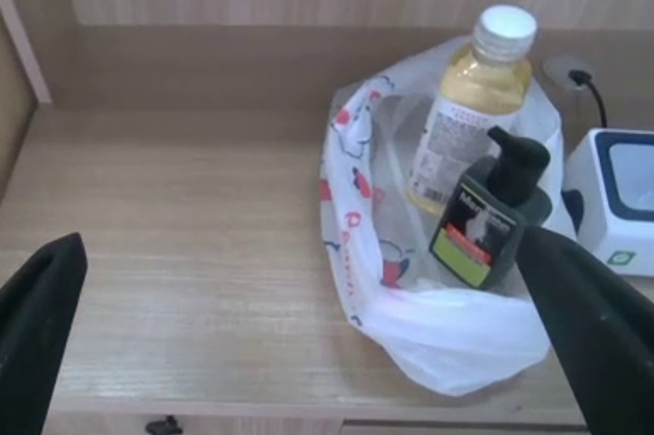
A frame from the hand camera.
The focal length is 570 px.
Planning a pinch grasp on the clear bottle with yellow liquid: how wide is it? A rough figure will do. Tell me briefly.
It measures about 6 cm.
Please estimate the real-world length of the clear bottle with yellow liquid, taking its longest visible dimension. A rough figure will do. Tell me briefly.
It comes to about 18 cm.
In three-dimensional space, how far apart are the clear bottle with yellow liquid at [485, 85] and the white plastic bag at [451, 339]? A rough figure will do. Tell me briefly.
Straight line: 19 cm.
